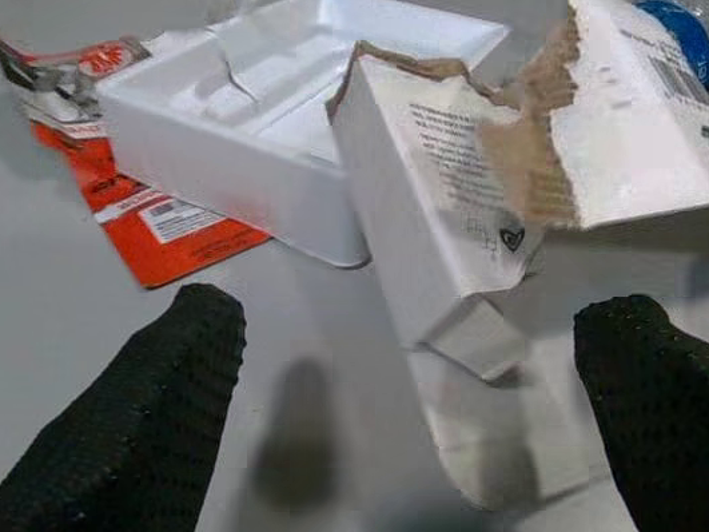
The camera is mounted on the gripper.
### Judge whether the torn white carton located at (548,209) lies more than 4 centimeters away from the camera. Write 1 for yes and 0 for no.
1

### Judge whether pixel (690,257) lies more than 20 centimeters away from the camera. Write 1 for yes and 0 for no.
0

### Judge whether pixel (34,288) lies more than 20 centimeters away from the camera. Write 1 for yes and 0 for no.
0

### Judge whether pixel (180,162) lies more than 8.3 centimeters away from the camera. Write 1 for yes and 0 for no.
1

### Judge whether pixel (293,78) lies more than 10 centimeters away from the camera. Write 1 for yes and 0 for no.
1

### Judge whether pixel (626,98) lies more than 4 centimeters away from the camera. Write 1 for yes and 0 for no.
1

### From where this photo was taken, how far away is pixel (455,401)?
From where the picture was taken, pixel (455,401) is about 10.6 centimeters away.

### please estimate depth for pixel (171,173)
By my estimate, pixel (171,173) is 17.4 centimeters from the camera.

